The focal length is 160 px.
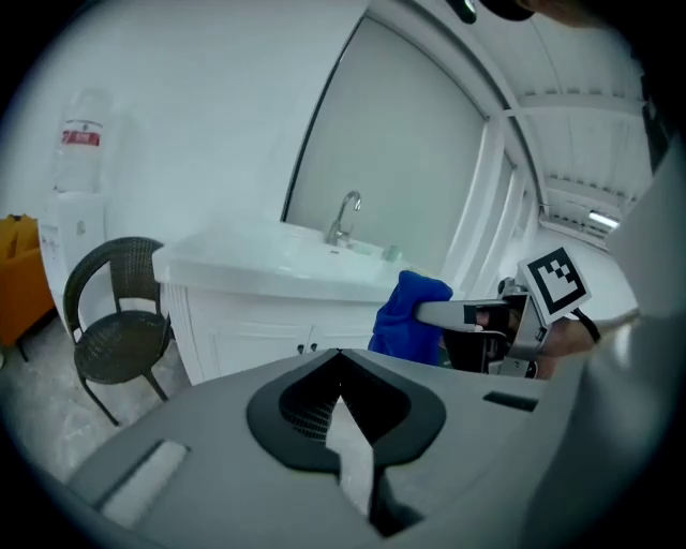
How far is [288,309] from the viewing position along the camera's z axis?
1.183 feet

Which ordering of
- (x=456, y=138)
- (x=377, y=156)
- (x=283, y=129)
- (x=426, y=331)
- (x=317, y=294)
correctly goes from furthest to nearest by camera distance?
1. (x=456, y=138)
2. (x=377, y=156)
3. (x=283, y=129)
4. (x=317, y=294)
5. (x=426, y=331)

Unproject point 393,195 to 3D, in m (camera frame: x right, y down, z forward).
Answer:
(0.361, -0.535, 1.047)

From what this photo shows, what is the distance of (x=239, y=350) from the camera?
36.0 cm

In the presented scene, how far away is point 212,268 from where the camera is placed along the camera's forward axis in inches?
9.20

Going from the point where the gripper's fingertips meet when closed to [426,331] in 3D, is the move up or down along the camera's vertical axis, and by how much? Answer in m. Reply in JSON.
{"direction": "down", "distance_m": 0.021}

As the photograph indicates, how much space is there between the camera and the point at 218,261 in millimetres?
244

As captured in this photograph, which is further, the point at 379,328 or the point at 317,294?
the point at 317,294

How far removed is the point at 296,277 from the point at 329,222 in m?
0.739

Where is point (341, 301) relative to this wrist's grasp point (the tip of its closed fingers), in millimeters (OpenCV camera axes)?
(-11, 24, 297)

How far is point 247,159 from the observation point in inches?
22.38

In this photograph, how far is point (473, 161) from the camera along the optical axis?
116.7 cm

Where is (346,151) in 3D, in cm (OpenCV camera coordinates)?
(2.6, -71.8, 83.7)

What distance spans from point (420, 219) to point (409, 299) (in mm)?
1251

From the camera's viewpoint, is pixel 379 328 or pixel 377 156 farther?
pixel 377 156

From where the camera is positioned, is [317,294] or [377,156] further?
[377,156]

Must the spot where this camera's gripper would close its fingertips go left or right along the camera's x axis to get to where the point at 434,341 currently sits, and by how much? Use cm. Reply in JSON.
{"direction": "right", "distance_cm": 10.7}

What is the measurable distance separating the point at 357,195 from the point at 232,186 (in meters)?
0.559

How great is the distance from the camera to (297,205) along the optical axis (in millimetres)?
870

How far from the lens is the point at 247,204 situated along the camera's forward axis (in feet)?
2.113

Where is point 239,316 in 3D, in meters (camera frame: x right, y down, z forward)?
(-0.232, 0.102, 0.322)

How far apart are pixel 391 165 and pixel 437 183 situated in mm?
491

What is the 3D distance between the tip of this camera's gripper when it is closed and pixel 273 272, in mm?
225

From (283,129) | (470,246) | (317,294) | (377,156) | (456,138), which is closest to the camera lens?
(317,294)

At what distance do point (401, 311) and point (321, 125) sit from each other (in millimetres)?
1052

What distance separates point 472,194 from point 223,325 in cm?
211.4

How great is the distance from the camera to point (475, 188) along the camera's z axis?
1278 mm
